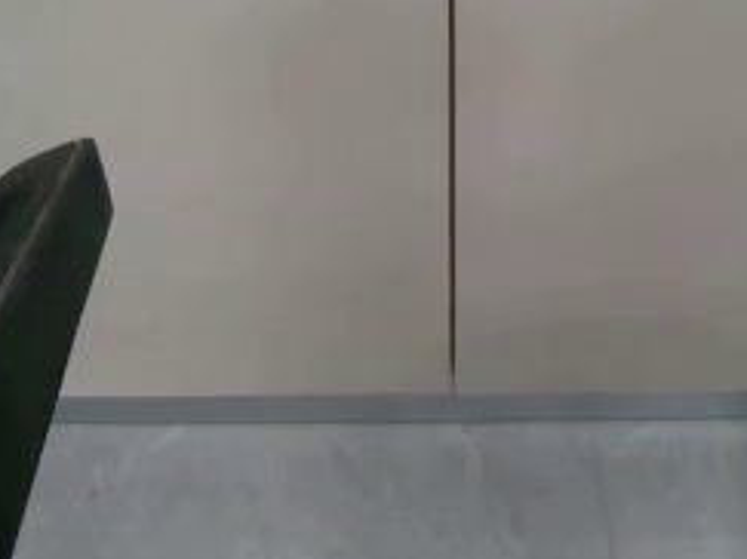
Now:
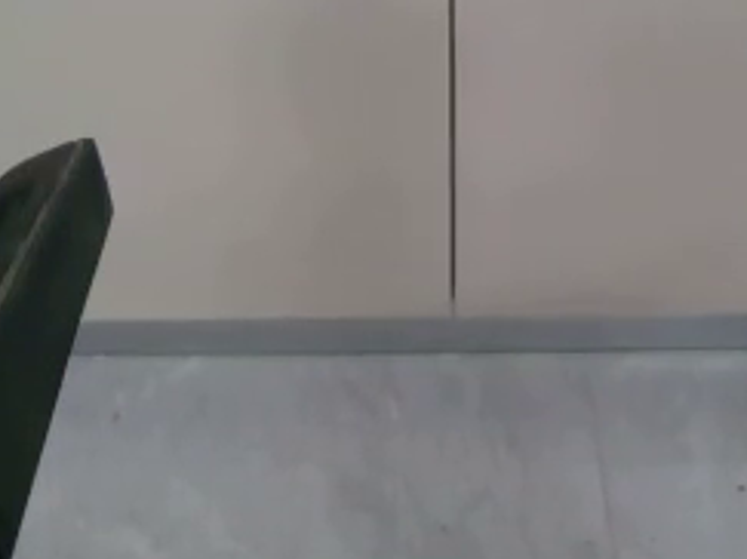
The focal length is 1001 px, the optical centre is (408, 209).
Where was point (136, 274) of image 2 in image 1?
[113, 339]
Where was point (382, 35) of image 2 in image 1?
[375, 108]
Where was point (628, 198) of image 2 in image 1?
[643, 274]
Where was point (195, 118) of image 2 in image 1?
[170, 194]
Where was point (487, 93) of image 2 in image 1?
[490, 168]
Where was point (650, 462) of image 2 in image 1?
[664, 546]
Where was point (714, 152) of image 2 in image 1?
[738, 228]
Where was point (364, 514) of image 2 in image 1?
out of view
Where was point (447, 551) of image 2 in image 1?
out of view
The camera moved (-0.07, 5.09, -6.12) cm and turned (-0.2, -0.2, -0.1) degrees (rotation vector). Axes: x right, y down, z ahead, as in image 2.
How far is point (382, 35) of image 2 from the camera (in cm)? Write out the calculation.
In image 1: (375, 108)
Lens distortion: small
Corrected for the turn = (375, 108) rotated by (0.2, 0.2, 0.1) degrees = (379, 104)
Disparity in y = 104 - 35 = 69 px
Pixels from centre = 104 - 209 = -105 px
Depth = (focal length * move down - pixels from centre * move ahead) / disparity = (1001 * 5.09 - (-105) * (-6.12)) / 69 = (5095.09 - 642.6) / 69 = 4452.49 / 69 = 64.5 cm
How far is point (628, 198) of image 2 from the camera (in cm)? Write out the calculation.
In image 1: (643, 274)
Lens distortion: small
Corrected for the turn = (643, 274) rotated by (0.2, 0.2, 0.1) degrees = (647, 271)
Disparity in y = 271 - 198 = 73 px
Pixels from centre = 271 - 209 = 62 px
Depth = (focal length * move down - pixels from centre * move ahead) / disparity = (1001 * 5.09 - 62 * (-6.12)) / 73 = (5095.09 - (-379.44)) / 73 = 5474.53 / 73 = 75.0 cm
